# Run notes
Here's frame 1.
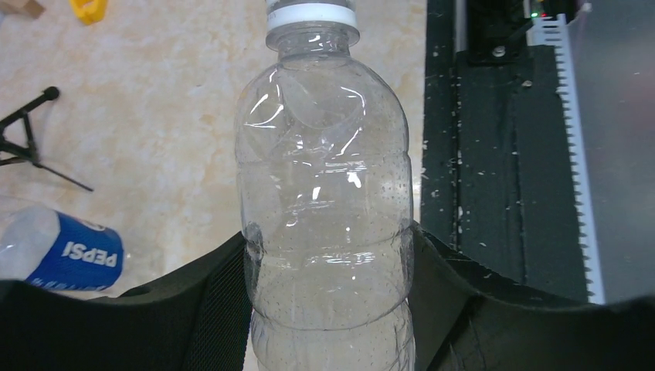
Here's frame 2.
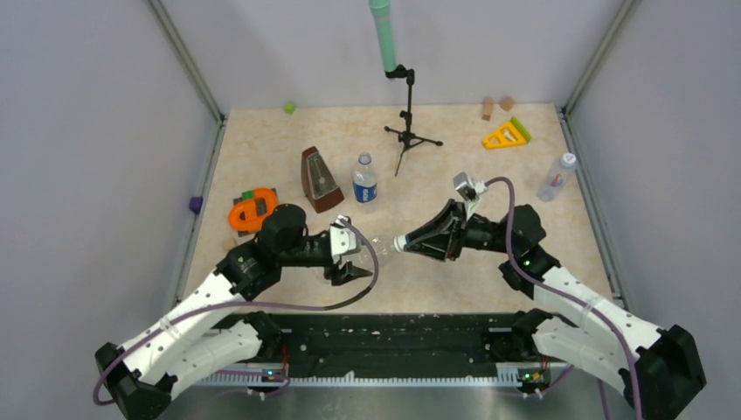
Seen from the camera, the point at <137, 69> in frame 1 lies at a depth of 48.6 centimeters.
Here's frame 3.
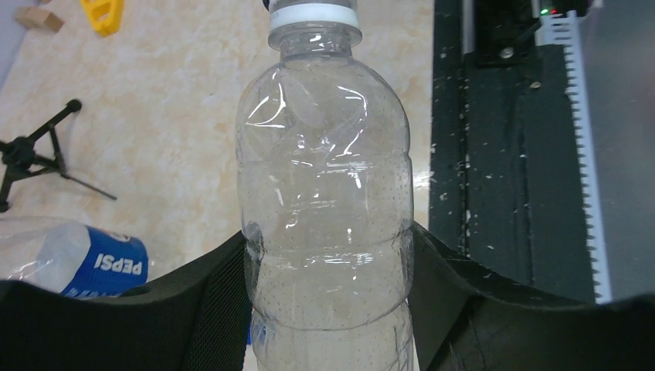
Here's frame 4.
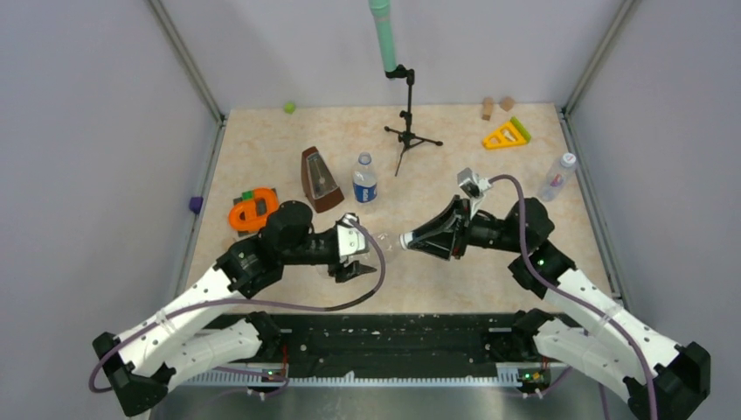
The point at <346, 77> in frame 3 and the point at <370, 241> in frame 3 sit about 5.0 centimeters from each other.
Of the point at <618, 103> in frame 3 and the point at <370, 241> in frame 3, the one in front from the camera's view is the point at <370, 241> in frame 3.
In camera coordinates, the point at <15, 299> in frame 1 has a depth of 3.3 centimeters.
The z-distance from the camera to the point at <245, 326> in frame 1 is 11.4 centimeters.
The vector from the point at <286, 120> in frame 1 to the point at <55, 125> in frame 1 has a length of 54.3 centimeters.
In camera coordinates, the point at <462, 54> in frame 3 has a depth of 42.7 centimeters.
